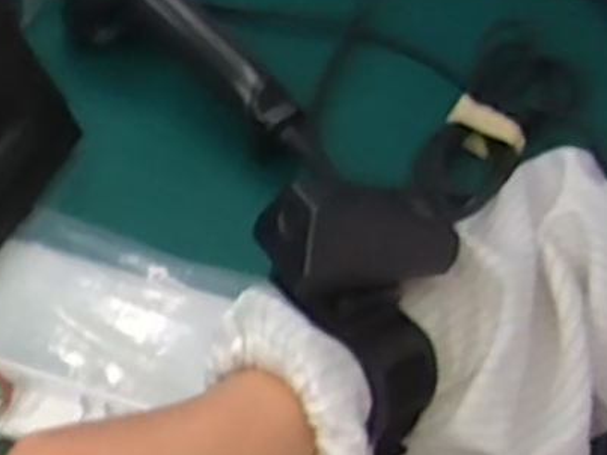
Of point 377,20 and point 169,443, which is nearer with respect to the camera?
point 169,443

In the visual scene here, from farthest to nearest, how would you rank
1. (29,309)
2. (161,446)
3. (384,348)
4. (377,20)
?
1. (377,20)
2. (29,309)
3. (384,348)
4. (161,446)

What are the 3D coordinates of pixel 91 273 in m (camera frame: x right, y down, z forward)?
(-0.102, 0.022, 0.426)

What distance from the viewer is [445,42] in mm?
537

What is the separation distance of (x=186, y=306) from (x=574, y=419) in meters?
0.176

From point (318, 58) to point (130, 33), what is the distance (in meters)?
0.114

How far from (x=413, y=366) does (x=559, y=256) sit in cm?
7.7

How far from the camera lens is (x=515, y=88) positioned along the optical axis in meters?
0.517

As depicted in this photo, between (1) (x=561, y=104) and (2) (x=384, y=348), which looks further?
(1) (x=561, y=104)

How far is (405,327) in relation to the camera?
32.1cm

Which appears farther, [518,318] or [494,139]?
[494,139]

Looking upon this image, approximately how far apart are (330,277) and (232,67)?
205 millimetres

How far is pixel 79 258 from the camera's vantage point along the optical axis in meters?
0.434

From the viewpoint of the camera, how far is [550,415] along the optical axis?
326 millimetres

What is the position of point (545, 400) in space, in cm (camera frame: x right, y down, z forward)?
(8.8, 6.3, 33.0)

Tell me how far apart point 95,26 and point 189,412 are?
30.0cm

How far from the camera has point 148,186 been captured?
510 millimetres

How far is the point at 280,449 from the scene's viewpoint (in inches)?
10.74

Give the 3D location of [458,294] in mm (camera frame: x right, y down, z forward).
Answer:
(58, 25, 337)

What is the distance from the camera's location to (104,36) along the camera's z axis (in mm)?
509

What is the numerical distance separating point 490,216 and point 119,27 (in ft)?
0.816

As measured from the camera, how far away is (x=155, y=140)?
512 mm

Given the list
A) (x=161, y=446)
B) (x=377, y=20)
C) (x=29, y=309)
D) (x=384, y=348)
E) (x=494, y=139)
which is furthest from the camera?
(x=377, y=20)
